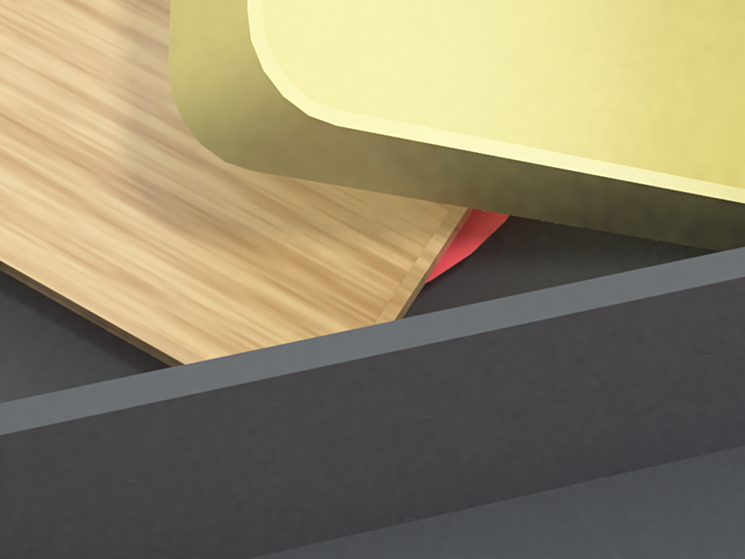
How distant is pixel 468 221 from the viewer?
0.761m

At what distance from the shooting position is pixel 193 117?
64.4cm

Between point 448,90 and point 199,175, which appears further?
point 199,175

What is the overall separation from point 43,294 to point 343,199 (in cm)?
13.2

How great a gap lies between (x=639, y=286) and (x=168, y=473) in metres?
0.174

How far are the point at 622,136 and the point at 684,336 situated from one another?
6.08 inches

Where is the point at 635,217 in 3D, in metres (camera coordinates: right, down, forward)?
(0.107, -0.025, 0.720)

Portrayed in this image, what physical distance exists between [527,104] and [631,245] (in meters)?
0.094

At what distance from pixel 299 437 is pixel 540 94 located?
20.2 cm

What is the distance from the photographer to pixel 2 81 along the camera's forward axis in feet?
2.547

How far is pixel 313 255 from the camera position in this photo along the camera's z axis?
740mm

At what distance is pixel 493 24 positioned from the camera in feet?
2.390

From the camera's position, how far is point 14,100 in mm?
772

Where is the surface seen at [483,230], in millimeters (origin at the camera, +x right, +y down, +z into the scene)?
(48, -21, 756)

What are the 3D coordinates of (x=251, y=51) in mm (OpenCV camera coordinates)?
(-41, -77, 597)

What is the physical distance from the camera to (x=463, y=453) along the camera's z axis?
669 millimetres

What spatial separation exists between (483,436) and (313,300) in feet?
0.359

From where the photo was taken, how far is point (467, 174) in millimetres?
662

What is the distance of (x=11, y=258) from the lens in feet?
2.386
